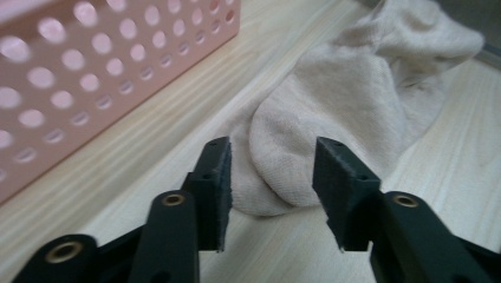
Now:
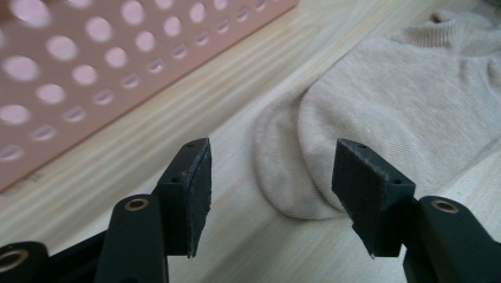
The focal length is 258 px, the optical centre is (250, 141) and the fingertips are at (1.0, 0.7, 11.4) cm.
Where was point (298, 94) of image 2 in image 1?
[251, 110]
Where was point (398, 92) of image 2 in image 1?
[335, 100]
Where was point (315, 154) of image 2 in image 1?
[264, 160]
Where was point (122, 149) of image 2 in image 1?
[77, 182]
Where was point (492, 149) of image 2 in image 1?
[416, 138]
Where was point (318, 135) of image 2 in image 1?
[268, 143]
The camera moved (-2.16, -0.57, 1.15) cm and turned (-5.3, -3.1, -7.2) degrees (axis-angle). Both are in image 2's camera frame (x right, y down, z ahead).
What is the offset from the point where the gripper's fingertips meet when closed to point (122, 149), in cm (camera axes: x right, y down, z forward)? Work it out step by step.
Match in image 1: (77, 182)
Lens distortion: small
With the camera's turn undone = (77, 182) rotated by (5.3, 3.1, 7.2) degrees = (95, 137)
Parallax in x = 95 − 122 = -27 px
Pixels from centre = 95 − 250 = -155 px
Depth = (focal length × move right − pixels from centre × move ahead) ÷ parallax = (258 × (-2.16) − (-155) × 1.15) ÷ (-27) = (-557.28 − (-178.25)) ÷ (-27) = -379.03 ÷ (-27) = 14.0 cm
Right of the camera = (x − centre x) × depth ÷ focal length = (122 − 250) × 14.0 ÷ 258 = -6.9 cm
Down from the camera = (y − centre y) × depth ÷ focal length = (149 − 141) × 14.0 ÷ 258 = 0.4 cm
From the fingertips = (right, down, depth) − fingertips = (-6.9, 0.4, 14.0) − (1.0, 0.7, 11.4) = (-7.9, -0.3, 2.6) cm
Is that point where the fingertips would close? no
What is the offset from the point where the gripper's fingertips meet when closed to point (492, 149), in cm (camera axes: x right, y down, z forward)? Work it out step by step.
Match in image 1: (416, 138)
Lens distortion: small
With the camera's turn undone = (416, 138) rotated by (5.3, 3.1, 7.2) degrees = (437, 136)
Parallax in x = 437 − 492 = -55 px
Pixels from centre = 437 − 250 = 187 px
Depth = (focal length × move right − pixels from centre × move ahead) ÷ parallax = (258 × (-2.16) − 187 × 1.15) ÷ (-55) = (-557.28 − 215.05) ÷ (-55) = -772.33 ÷ (-55) = 14.0 cm
Right of the camera ≈ 13.3 cm
Down from the camera ≈ 0.4 cm
From the fingertips = (right, down, depth) − fingertips = (13.3, 0.4, 14.0) − (1.0, 0.7, 11.4) = (12.3, -0.3, 2.6) cm
Is that point where the fingertips would close? no
